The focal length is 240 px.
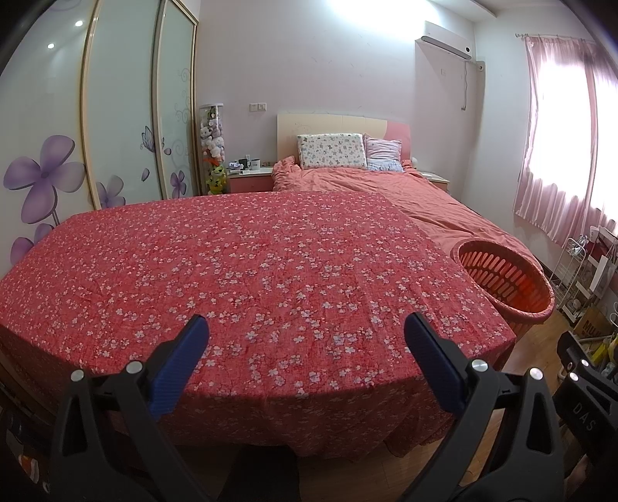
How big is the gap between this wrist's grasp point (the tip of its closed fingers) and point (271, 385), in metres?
0.106

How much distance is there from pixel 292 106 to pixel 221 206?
6.618 ft

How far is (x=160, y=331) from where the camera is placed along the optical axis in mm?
223

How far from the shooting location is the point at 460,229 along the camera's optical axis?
3.684 ft

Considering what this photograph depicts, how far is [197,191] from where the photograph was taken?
2242 mm

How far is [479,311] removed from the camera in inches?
10.39

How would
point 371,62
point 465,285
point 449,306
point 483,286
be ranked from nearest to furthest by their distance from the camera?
point 449,306 < point 465,285 < point 483,286 < point 371,62

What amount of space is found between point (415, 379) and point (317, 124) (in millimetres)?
2372

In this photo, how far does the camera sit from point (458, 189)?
2.769 metres

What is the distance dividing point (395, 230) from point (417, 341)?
40.6 centimetres

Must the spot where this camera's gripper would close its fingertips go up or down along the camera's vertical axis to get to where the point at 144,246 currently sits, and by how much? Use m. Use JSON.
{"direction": "up", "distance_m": 0.048}

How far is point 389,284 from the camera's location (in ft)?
1.047

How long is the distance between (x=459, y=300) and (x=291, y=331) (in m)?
0.237

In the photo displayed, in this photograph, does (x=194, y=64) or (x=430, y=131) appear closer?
(x=194, y=64)

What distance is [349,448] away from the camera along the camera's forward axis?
0.295m

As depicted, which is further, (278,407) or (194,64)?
(194,64)

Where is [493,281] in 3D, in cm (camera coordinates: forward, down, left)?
(47.9, 7.4, -47.8)

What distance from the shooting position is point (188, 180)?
199.1 cm

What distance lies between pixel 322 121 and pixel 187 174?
1.407 metres

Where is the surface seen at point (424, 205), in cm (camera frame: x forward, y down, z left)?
(140.5, -31.0, -75.5)

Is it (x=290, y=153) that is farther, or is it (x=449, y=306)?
(x=290, y=153)

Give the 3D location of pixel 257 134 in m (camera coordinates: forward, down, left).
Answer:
(2.152, -1.196, 0.524)

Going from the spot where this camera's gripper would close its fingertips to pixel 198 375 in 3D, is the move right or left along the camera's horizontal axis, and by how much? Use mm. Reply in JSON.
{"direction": "left", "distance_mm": 104}

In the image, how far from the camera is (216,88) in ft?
5.983

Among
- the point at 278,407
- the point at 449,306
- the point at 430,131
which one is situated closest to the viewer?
the point at 278,407

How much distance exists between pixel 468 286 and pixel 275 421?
330mm

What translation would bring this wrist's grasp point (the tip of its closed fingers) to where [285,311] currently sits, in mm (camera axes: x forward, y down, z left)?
(140, 33, 27)
